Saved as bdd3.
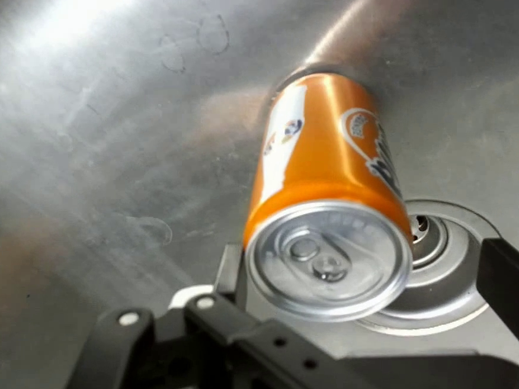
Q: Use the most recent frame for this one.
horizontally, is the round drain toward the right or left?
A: right
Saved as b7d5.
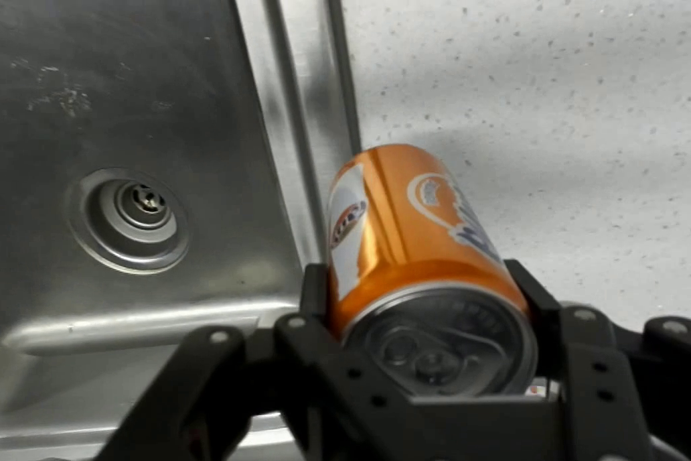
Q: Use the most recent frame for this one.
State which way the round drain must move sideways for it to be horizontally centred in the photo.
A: right
